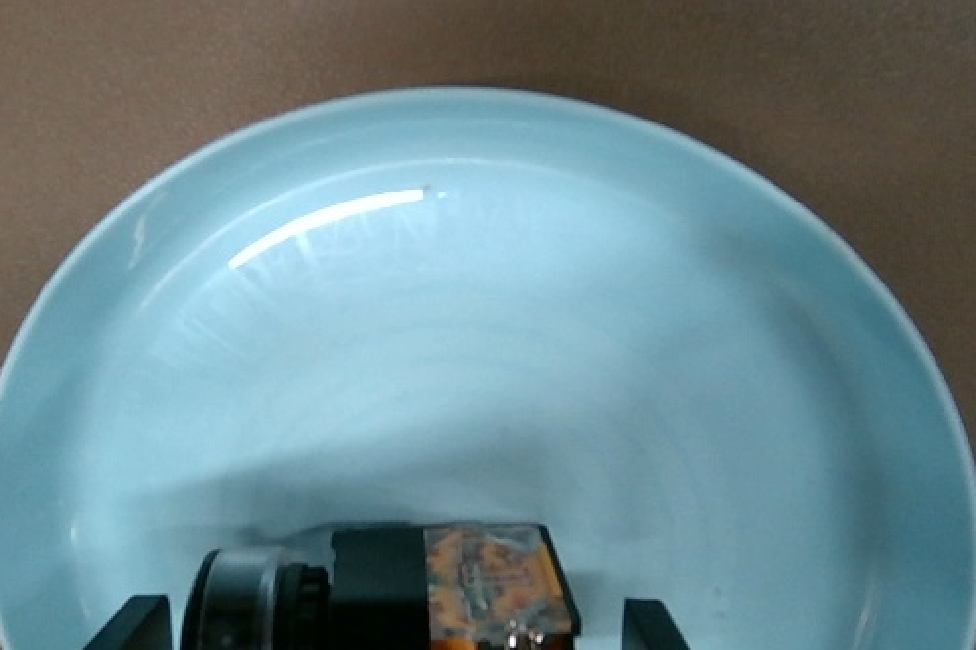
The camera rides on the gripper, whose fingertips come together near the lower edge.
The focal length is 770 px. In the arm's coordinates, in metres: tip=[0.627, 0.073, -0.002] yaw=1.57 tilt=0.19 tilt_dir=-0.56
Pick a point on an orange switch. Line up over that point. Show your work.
Orange switch: pixel (402, 649)
Going straight down, the gripper lands at: (396, 639)
Error right in the picture ~ 0.007 m
Error up in the picture ~ 0.021 m
Picture right, in the arm's axes = (cos(yaw), sin(yaw)) = (cos(1.57), sin(1.57)) = (0.001, 1.000)
Picture up, in the arm's axes = (-sin(yaw), cos(yaw)) = (-1.000, 0.001)
Move = error right * picture right + error up * picture up = 0.007 * (0.001, 1.000) + 0.021 * (-1.000, 0.001) = (-0.021, 0.007) m
New position = tip + move = (0.627, 0.073) + (-0.021, 0.007) = (0.606, 0.080) m
Distance to move = sqrt((-0.021)**2 + 0.007**2) = 0.022 m
Lined up before the move (within 0.02 m)? 0.022 >= 0.02, so no
